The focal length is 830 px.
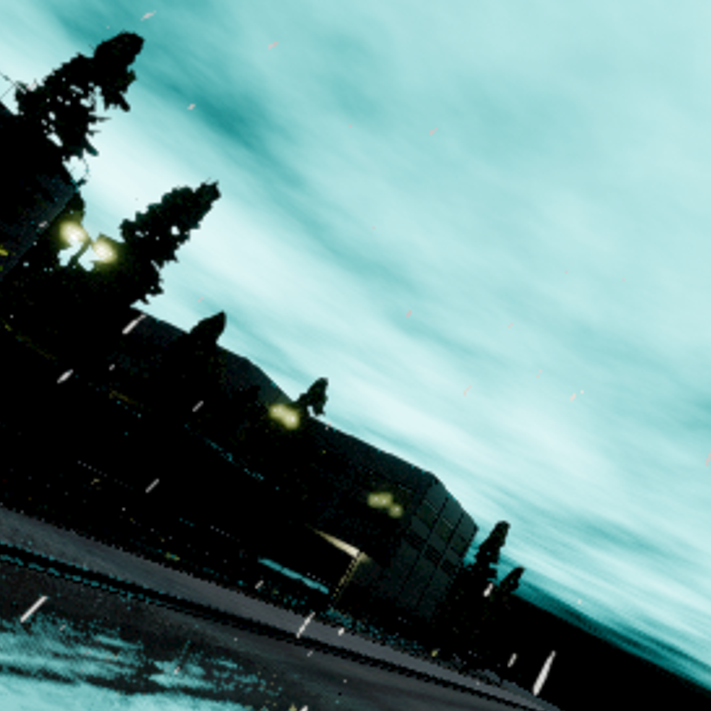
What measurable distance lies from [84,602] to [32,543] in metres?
3.77

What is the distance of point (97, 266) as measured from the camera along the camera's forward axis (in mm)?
46429

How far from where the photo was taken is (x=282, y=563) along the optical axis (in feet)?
167

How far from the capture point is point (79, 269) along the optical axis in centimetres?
4704

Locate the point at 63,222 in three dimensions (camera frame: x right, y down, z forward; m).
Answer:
(-21.42, -10.95, 70.05)

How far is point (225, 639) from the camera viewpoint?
28127 mm

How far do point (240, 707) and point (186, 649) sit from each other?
3.91 m

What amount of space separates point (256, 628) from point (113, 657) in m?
17.5

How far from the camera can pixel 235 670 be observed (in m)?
23.4

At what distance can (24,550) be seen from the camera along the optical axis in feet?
75.5

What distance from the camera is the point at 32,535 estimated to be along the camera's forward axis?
87.4 feet

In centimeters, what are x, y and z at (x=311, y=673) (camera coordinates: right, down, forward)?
(-96, 1023, 3065)

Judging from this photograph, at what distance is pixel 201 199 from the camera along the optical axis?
48664 millimetres

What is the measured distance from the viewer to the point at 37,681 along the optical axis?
13880mm

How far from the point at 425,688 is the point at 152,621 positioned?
1152 inches

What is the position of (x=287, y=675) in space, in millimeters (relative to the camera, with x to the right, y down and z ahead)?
(-1516, 9086, 27210)
